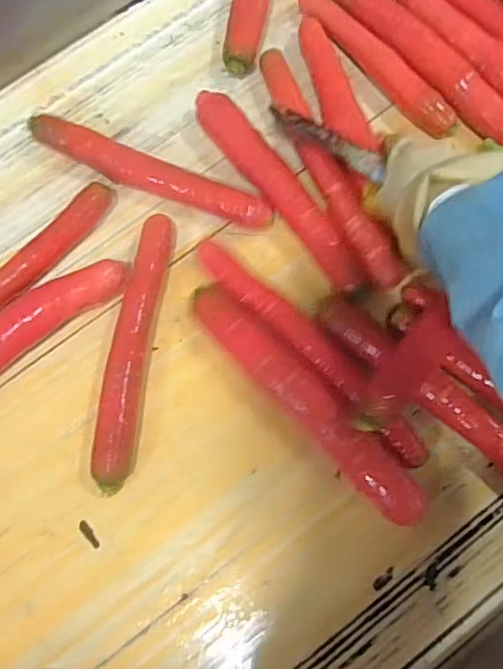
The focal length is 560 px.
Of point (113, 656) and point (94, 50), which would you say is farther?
point (94, 50)

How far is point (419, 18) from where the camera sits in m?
0.532

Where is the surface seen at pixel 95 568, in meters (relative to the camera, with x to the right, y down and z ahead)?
(-0.131, 0.198, 0.465)

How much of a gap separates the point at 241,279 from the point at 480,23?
332 mm

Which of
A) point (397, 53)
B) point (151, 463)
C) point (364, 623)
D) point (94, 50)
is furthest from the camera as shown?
point (94, 50)

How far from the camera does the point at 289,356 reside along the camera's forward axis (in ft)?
1.538

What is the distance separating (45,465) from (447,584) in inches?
13.75

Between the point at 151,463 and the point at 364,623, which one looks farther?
the point at 151,463

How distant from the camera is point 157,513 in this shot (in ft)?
1.561

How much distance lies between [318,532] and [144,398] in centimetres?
18.9

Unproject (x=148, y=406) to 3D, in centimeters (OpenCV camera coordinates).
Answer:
(-9.1, 6.6, 49.6)

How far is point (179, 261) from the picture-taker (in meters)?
0.531

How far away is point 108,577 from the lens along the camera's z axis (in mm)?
463

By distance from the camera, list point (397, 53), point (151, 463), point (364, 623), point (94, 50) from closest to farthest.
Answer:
point (364, 623)
point (151, 463)
point (397, 53)
point (94, 50)

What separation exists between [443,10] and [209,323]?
0.376m

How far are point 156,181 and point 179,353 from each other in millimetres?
163

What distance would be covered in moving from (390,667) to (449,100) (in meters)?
0.493

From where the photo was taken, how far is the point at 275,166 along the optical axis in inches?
20.31

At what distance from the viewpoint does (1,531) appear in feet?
1.564

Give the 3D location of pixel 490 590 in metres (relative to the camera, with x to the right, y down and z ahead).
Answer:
(0.188, 0.203, 0.430)

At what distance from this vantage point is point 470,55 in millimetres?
530

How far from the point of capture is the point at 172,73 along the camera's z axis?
22.93 inches

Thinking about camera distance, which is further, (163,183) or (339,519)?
(163,183)
